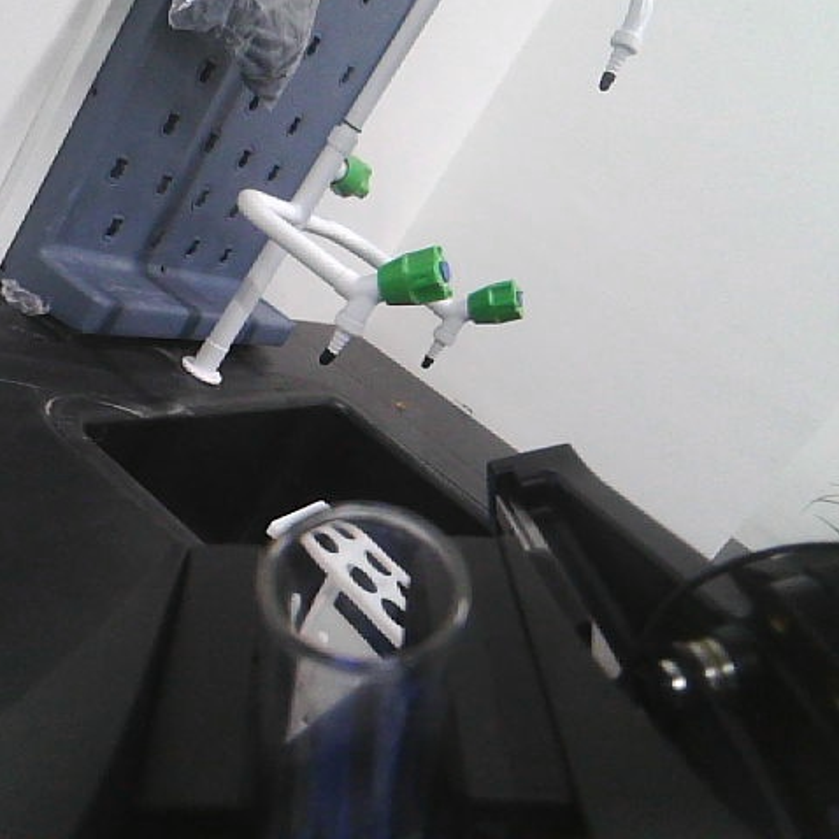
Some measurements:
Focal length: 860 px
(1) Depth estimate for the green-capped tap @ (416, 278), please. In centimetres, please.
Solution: 64.9 cm
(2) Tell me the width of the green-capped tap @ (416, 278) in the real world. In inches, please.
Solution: 2.1 in
